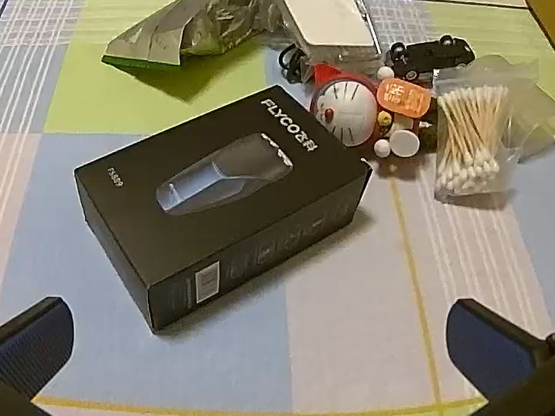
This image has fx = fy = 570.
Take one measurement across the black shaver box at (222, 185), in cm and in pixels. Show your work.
True size ≈ 8.9 cm
Opposite edges: (185, 121), (270, 268)
Apparent size = sqrt((270 - 185)^2 + (268 - 121)^2) = 170 px
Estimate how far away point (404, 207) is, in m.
0.335
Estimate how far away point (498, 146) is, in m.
0.326
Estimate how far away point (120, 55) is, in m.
0.396
